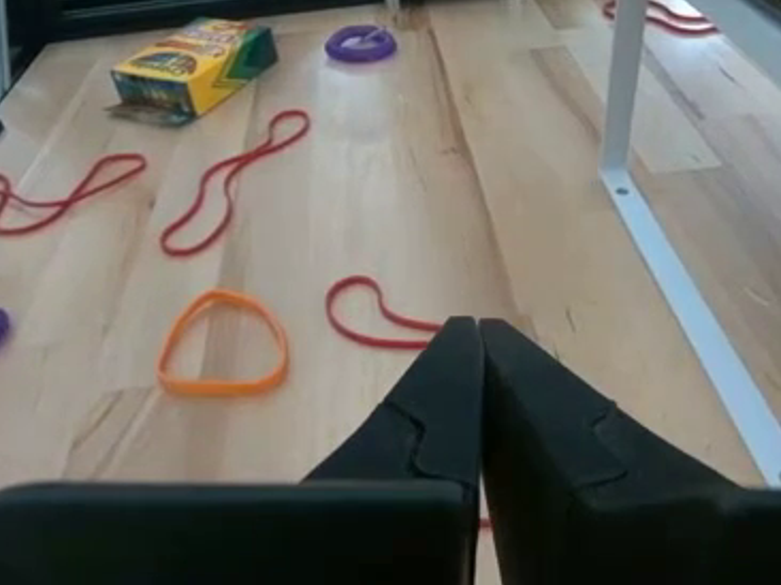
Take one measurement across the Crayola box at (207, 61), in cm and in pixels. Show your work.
Physical size ≈ 12.3 cm
Endpoints: (119, 112), (267, 28)
Apparent size = √((267 - 119)² + (112 - 28)²) = 170 px
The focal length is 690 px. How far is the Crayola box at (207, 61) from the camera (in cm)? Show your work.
Distance = focal length × physical size / apparent size = 690 × 12.3 / 170 = 49.9 cm
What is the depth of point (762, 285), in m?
0.305
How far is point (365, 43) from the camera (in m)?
0.537
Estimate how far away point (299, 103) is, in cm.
47.6
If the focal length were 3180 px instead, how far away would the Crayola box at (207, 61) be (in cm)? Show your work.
Distance = focal length × physical size / apparent size = 3180 × 12.3 / 170 = 230.1 cm
